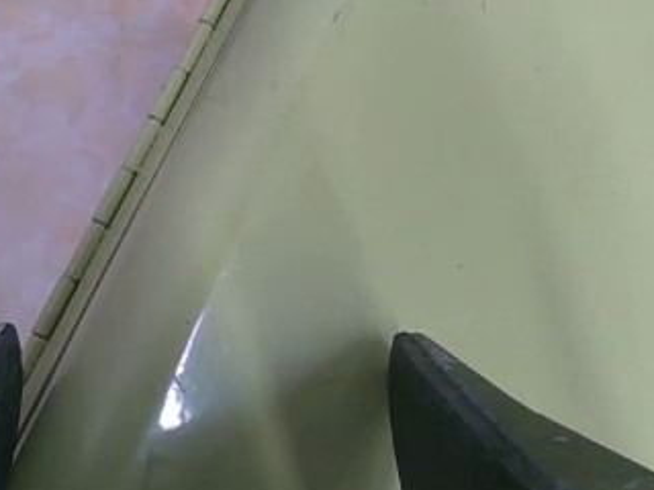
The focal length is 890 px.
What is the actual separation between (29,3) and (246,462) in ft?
0.922

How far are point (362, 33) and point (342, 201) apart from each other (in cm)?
3.2

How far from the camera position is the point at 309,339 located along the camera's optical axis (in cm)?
15.0

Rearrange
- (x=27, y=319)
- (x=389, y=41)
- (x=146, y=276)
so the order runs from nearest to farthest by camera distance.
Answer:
(x=146, y=276) < (x=389, y=41) < (x=27, y=319)

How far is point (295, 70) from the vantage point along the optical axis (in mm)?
157

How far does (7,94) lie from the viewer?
346mm

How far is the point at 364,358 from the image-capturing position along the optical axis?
15.4cm

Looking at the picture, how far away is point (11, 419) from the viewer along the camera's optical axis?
0.135 meters

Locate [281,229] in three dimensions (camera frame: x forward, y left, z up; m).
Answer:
(0.151, 0.008, 0.003)

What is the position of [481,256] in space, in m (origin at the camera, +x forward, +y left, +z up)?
(0.169, -0.028, -0.002)

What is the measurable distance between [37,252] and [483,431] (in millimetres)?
266

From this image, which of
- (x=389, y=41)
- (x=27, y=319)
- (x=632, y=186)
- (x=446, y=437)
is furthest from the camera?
(x=27, y=319)

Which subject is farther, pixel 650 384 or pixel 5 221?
pixel 5 221

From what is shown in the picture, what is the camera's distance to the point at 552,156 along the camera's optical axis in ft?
0.590

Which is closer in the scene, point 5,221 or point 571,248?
point 571,248

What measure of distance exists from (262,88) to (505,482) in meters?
0.085

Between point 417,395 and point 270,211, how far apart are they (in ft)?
0.134

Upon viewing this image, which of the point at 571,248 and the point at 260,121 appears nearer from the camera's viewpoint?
the point at 260,121

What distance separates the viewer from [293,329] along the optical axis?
14.9 centimetres

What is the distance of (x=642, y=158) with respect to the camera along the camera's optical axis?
7.47 inches

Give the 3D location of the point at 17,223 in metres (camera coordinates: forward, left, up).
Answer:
(0.334, 0.122, 0.008)

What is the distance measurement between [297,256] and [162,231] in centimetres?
2.4

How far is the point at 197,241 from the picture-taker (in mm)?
144
